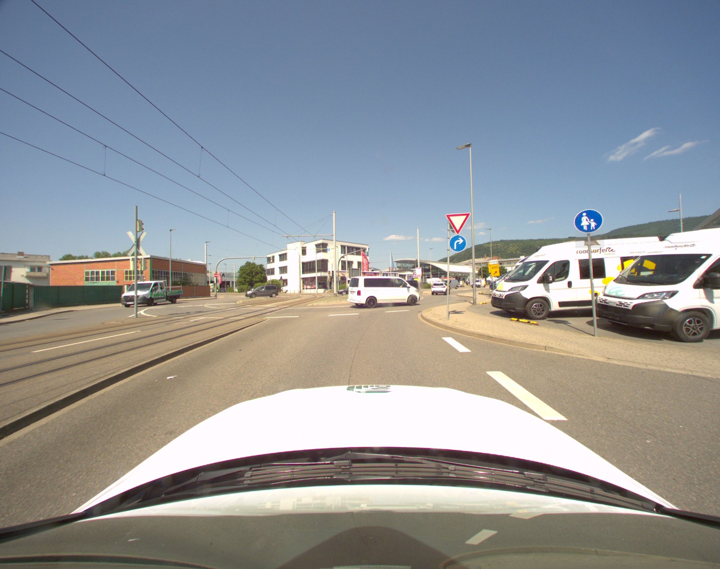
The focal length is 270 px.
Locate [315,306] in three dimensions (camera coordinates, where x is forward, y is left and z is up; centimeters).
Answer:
(1996, 367, -171)

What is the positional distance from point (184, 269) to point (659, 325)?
163ft

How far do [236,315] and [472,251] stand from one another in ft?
44.3

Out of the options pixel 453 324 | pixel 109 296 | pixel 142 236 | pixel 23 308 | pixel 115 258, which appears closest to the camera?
pixel 453 324

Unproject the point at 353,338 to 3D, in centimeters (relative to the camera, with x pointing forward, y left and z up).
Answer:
(763, 34, -155)

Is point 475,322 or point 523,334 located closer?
point 523,334

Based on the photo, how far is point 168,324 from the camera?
11037 millimetres

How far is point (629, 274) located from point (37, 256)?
3980 inches

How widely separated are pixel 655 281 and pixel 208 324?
1411 centimetres

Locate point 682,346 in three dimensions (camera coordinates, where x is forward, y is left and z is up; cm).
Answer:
(588, -692, -137)

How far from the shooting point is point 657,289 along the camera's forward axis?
646 centimetres

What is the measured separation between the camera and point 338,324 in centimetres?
1028

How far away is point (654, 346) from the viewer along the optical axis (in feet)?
19.1

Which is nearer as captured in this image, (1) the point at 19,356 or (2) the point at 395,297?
(1) the point at 19,356

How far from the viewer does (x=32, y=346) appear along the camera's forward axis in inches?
276

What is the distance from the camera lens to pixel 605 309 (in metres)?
7.26

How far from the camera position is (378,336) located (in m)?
7.80

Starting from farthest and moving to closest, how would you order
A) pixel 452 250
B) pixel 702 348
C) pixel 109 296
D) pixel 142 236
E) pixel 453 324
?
1. pixel 109 296
2. pixel 142 236
3. pixel 452 250
4. pixel 453 324
5. pixel 702 348

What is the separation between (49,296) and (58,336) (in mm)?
21840

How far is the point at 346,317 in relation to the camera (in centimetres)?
1237

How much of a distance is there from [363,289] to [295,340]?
913 centimetres

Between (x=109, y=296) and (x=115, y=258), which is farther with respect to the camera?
(x=115, y=258)

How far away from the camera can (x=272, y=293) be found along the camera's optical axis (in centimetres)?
3825
